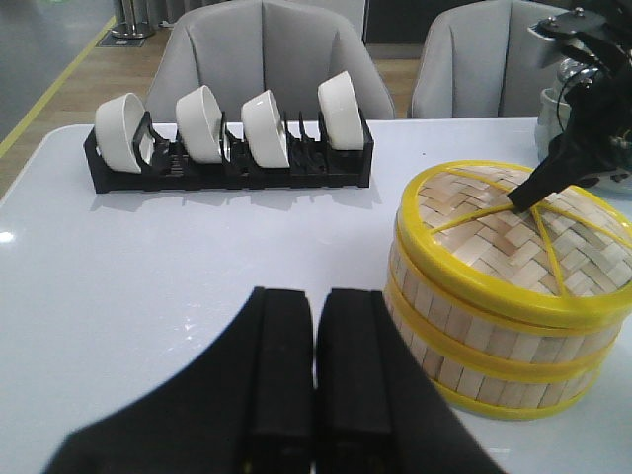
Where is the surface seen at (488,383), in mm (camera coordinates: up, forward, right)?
(-146, 423, 149)

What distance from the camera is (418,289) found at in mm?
429

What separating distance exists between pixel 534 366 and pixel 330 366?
14.64 inches

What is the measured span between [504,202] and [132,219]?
471mm

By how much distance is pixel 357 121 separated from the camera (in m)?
0.68

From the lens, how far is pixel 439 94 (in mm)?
1015

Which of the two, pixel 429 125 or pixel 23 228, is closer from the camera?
pixel 23 228

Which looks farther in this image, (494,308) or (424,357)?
(424,357)

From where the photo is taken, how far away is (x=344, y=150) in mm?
734

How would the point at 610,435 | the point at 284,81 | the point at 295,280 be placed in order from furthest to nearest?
the point at 284,81 → the point at 295,280 → the point at 610,435

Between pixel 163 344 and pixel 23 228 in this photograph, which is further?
pixel 23 228

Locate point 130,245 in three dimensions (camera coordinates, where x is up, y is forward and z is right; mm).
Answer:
(-38, 617, -236)

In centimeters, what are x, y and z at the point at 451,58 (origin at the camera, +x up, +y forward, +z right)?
(33.3, 103.8, 28.8)

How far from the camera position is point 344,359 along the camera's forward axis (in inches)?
3.45

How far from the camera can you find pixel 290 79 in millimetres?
1004

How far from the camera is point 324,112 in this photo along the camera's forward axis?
2.284ft

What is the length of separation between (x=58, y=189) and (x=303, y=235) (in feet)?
1.20

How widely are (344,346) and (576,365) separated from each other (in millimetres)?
390

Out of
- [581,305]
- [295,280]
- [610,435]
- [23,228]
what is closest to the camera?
[581,305]

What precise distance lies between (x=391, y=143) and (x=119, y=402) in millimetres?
594

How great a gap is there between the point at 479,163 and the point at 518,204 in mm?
110

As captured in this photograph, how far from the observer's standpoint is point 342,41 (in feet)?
3.18

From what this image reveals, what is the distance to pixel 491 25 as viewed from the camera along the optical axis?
1.05m
